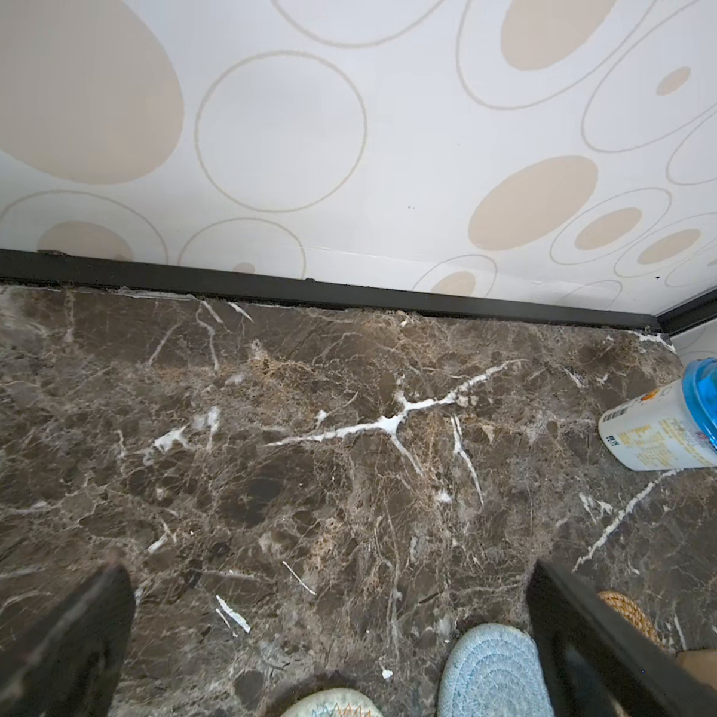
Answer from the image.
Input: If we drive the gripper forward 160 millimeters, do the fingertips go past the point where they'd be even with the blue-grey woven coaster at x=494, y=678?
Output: Yes.
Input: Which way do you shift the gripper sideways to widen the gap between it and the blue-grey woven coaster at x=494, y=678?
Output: Left.
